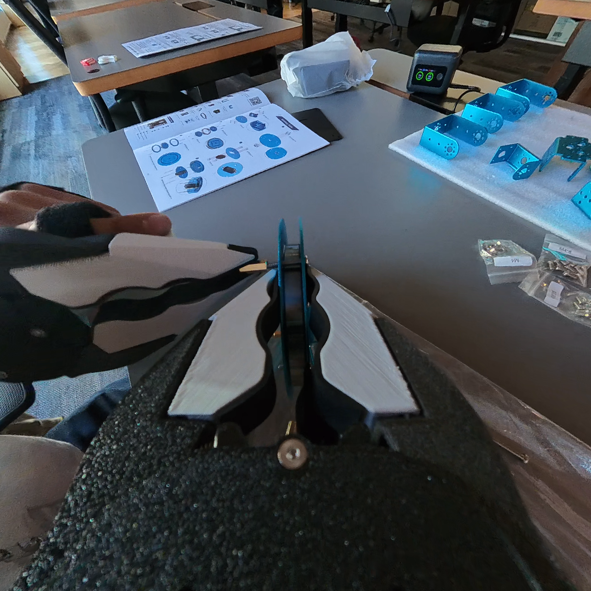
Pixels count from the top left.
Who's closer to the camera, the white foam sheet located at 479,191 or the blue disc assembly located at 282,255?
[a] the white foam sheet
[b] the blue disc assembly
[b] the blue disc assembly
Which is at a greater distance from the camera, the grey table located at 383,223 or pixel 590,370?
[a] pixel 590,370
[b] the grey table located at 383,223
[b] the grey table located at 383,223
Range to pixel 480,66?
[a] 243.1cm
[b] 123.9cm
[a] 243.1cm
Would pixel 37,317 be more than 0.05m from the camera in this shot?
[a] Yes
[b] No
[a] Yes
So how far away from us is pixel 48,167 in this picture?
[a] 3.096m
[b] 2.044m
[b] 2.044m
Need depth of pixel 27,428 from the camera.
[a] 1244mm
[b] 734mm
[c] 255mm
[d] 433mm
[d] 433mm
